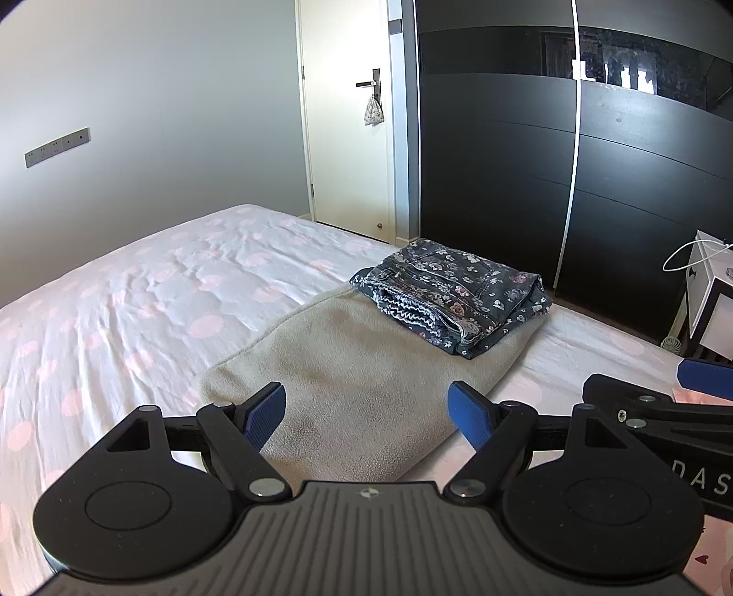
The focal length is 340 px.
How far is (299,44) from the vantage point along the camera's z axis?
6.115 ft

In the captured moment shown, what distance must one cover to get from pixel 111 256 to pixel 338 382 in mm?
1149

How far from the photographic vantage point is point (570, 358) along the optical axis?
0.406 metres

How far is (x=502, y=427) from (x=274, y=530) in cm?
6.4

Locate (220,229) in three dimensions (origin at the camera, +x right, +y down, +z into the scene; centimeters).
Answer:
(-50.2, -26.1, 105.6)

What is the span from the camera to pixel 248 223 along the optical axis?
1097mm

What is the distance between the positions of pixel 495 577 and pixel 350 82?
2.184m

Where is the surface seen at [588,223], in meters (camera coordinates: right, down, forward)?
(0.912, -0.351, 1.184)

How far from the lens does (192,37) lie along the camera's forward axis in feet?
4.531

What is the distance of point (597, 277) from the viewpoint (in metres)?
1.239

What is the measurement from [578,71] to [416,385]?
1399 mm

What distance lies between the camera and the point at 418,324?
1.257 ft

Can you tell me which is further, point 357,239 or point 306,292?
point 357,239

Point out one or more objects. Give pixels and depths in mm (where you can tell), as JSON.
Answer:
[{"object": "glossy band", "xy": [489, 52]}, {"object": "small patterned pouch", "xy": [372, 112], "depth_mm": 1678}, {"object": "folded beige fleece blanket", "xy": [362, 390], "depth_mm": 314}, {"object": "dark lever handle", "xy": [366, 84], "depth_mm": 1629}, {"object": "grey switch panel", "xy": [57, 146]}]

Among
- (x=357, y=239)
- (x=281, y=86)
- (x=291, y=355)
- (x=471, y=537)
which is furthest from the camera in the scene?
(x=281, y=86)

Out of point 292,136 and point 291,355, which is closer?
point 291,355

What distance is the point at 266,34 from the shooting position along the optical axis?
168.5 centimetres

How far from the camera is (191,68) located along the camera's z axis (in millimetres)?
1478
